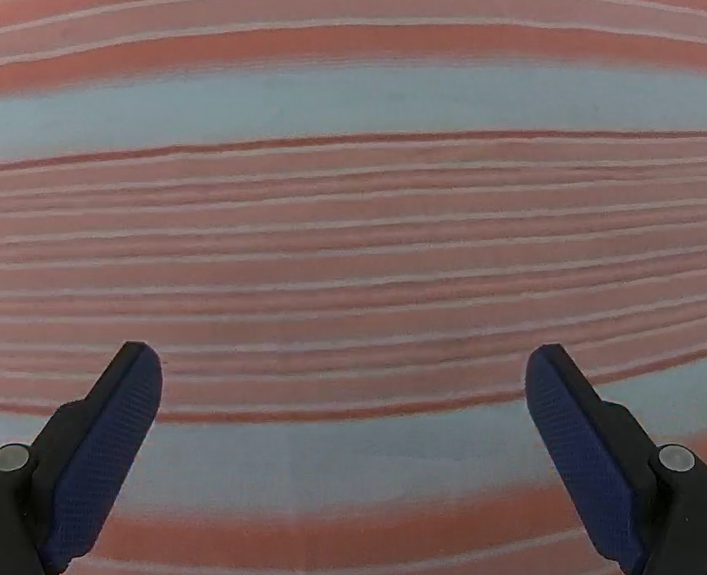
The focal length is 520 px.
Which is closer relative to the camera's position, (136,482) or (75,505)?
(75,505)

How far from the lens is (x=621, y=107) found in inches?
6.38

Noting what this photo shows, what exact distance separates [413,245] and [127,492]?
0.358 feet

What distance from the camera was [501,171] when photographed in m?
0.154

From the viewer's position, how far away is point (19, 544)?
5.4 centimetres

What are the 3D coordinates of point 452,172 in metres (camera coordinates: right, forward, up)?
(0.030, 0.153, 0.034)

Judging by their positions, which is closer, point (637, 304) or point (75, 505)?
point (75, 505)

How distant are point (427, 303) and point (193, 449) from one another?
77 mm

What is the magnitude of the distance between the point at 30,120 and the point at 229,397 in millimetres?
115

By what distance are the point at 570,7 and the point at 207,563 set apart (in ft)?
0.742

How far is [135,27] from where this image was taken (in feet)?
0.509

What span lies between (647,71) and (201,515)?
21.4cm

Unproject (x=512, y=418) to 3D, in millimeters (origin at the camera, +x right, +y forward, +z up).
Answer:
(45, 142, -38)

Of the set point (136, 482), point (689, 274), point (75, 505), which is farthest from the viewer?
point (689, 274)

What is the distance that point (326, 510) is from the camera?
13.5cm

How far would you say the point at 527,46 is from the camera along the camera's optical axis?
0.536 feet

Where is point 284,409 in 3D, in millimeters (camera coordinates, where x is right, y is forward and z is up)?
(-18, 139, -33)

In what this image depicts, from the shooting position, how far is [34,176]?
5.68 inches

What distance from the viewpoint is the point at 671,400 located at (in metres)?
0.145

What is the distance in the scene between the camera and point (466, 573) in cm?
13.3

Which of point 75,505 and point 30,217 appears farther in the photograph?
point 30,217

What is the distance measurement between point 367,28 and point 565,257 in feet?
0.325

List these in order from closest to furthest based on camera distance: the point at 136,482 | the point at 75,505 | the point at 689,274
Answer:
1. the point at 75,505
2. the point at 136,482
3. the point at 689,274
